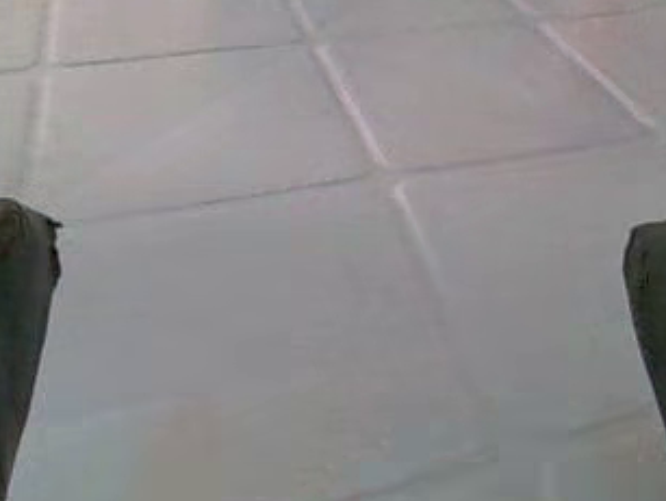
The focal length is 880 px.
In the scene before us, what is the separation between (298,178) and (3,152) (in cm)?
9.3

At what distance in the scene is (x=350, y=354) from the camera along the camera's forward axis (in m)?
0.208

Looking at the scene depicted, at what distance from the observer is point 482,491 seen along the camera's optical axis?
18.0 cm

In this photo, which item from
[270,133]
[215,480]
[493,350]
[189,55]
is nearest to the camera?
[215,480]

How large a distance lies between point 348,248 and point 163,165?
0.068 meters

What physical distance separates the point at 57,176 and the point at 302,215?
0.247 ft

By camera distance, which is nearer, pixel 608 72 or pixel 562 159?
pixel 562 159

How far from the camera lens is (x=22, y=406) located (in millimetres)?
91

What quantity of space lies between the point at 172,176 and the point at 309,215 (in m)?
0.045

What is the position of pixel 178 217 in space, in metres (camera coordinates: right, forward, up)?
(-0.044, 0.248, 0.009)

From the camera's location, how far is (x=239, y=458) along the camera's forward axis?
0.595 ft

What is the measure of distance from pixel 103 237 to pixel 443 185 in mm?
104

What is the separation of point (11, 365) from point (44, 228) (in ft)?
0.053

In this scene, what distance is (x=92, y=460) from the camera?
17.8 cm

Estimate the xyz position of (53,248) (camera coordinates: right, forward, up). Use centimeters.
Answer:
(-3.2, 10.0, 0.0)

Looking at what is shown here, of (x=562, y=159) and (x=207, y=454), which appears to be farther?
(x=562, y=159)

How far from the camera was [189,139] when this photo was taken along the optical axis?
11.19 inches

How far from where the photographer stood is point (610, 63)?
361 millimetres

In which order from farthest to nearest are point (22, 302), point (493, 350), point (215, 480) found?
point (493, 350)
point (215, 480)
point (22, 302)

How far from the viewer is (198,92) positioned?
312 millimetres

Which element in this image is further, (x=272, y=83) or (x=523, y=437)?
(x=272, y=83)

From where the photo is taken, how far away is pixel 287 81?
32.6cm

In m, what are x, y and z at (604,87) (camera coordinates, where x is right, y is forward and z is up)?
(0.104, 0.341, 0.063)
